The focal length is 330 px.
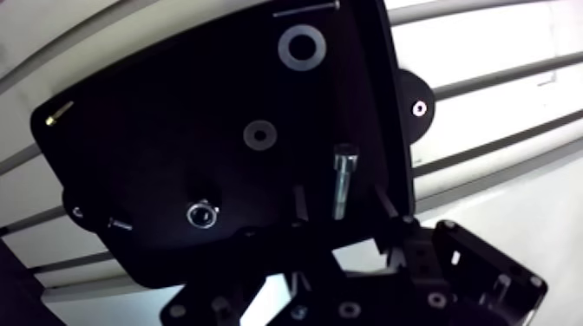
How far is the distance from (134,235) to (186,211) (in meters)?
0.045

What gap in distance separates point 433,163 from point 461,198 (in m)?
0.036

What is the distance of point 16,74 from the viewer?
0.506 feet

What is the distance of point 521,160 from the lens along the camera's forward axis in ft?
0.671

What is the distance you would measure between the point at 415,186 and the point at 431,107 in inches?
2.41

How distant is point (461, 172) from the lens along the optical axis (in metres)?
0.207

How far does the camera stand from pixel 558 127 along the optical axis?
0.192 m

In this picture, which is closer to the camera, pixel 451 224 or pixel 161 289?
pixel 451 224

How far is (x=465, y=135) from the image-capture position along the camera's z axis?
191 millimetres

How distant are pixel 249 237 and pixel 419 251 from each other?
64 mm

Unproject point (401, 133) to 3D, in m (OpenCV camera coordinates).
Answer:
(0.067, -0.018, 0.173)

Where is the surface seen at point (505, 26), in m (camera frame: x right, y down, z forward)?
(0.136, -0.084, 0.153)

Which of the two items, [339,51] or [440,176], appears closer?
[339,51]

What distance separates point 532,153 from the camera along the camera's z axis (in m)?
0.201

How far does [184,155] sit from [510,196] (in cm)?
23.1

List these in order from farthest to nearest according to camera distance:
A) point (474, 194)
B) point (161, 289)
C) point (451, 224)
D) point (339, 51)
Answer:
point (161, 289) > point (474, 194) > point (339, 51) > point (451, 224)

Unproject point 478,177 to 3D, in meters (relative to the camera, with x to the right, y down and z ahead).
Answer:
(0.144, 0.008, 0.210)

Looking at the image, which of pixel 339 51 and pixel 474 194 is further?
pixel 474 194

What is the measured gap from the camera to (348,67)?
16.0 centimetres

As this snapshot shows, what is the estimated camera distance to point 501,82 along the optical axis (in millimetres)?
174

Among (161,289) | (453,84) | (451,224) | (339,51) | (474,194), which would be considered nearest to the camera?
(451,224)

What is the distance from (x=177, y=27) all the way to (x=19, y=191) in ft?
0.576

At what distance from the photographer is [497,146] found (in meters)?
0.201
